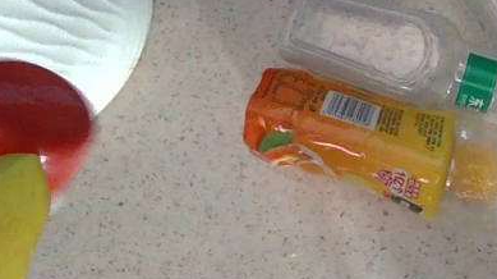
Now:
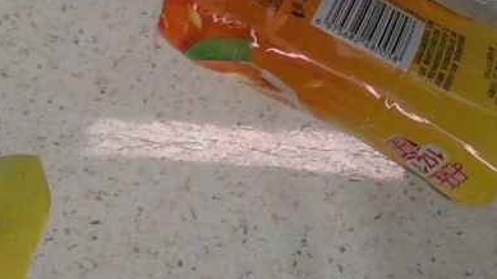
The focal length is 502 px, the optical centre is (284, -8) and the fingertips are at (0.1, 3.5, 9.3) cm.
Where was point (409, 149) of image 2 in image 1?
[387, 176]
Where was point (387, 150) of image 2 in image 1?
[376, 183]
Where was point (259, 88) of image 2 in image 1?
[300, 162]
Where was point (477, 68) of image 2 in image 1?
[410, 122]
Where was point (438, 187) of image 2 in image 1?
[409, 200]
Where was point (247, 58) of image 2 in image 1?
[291, 141]
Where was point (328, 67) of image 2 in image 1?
[333, 136]
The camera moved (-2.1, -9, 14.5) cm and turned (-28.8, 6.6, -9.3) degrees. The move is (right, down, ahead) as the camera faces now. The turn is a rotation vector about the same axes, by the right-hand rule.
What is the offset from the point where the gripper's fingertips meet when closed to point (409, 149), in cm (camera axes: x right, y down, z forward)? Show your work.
In image 1: (387, 176)
Lens distortion: small
With the camera's turn undone = (387, 176) rotated by (28.8, -6.6, 9.3) degrees = (314, -76)
Shift in y = -76 - 149 = -225 px
Pixels from centre = -76 - (-8) = -68 px
Depth = (focal length * move down - pixels from centre * move ahead) / shift = (502 * (-9) - (-68) * 14.5) / (-225) = (-4518 - (-986)) / (-225) = -3532 / (-225) = 15.7 cm
Right of the camera = (x - centre x) * depth / focal length = (409 - 284) * 15.7 / 502 = 3.9 cm
Down from the camera = (y - centre y) * depth / focal length = (149 - (-8)) * 15.7 / 502 = 4.9 cm
From the fingertips = (right, down, depth) - fingertips = (3.9, 4.9, 15.7) - (0.1, 3.5, 9.3) = (3.8, 1.4, 6.4) cm
Between the fingers? no
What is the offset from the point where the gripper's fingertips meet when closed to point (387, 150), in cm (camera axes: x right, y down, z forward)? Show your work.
In image 1: (376, 183)
Lens distortion: small
With the camera's turn undone = (376, 183) rotated by (28.8, -6.6, 9.3) degrees = (303, -71)
Shift in y = -71 - 150 = -221 px
Pixels from centre = -71 - (-8) = -63 px
Depth = (focal length * move down - pixels from centre * move ahead) / shift = (502 * (-9) - (-63) * 14.5) / (-221) = (-4518 - (-913.5)) / (-221) = -3604.5 / (-221) = 16.3 cm
Right of the camera = (x - centre x) * depth / focal length = (387 - 284) * 16.3 / 502 = 3.3 cm
Down from the camera = (y - centre y) * depth / focal length = (150 - (-8)) * 16.3 / 502 = 5.1 cm
From the fingertips = (right, down, depth) - fingertips = (3.3, 5.1, 16.3) - (0.1, 3.5, 9.3) = (3.2, 1.6, 7.0) cm
Between the fingers? no
